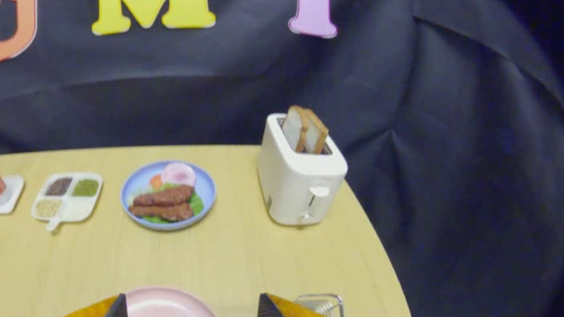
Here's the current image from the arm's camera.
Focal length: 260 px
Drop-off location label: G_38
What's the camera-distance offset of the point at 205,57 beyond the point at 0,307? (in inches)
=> About 19.3 in.
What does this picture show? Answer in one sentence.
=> It shows a tabletop with a toaster, a plate of food and a small divided dish, seen from above a gripper and set against a dark cloth.
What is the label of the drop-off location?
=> The label is G_38.
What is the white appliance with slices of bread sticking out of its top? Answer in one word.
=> Toaster
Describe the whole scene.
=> A light wooden table stands in front of a dark cloth backdrop with colorful letters on it. On the table are a white toaster holding bread, a blue plate of food, a white sectioned dish and a pink round item near the front. The orange and black tips of a gripper show at the bottom edge.
